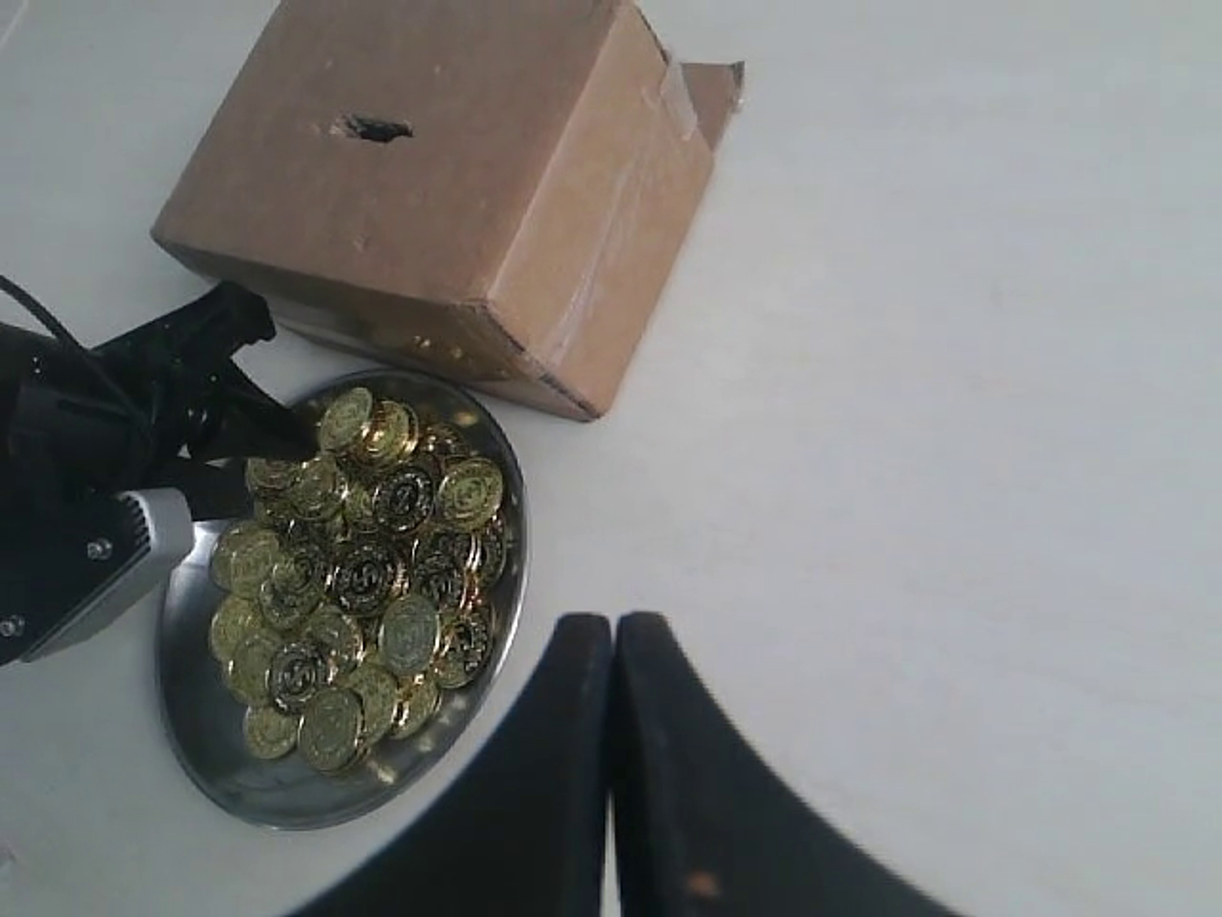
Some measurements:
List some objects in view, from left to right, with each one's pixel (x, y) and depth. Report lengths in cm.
- round metal tray: [203, 723], 43.4 cm
- gold coin: [233, 618], 45.2 cm
- gold coin: [243, 554], 46.3 cm
- gold coin: [249, 663], 43.3 cm
- gold coin: [262, 476], 46.9 cm
- gold coin: [270, 734], 41.4 cm
- gold coin: [298, 669], 41.9 cm
- gold coin: [319, 490], 44.8 cm
- gold coin: [331, 725], 39.9 cm
- gold coin: [342, 640], 41.4 cm
- gold coin: [348, 417], 45.1 cm
- gold coin: [369, 574], 41.8 cm
- gold coin: [377, 690], 39.7 cm
- gold coin: [392, 438], 43.9 cm
- gold coin: [401, 503], 42.6 cm
- gold coin: [409, 629], 39.5 cm
- gold coin: [419, 700], 39.0 cm
- gold coin: [466, 642], 38.7 cm
- gold coin: [470, 493], 41.0 cm
- brown cardboard box: [501, 197], 34.0 cm

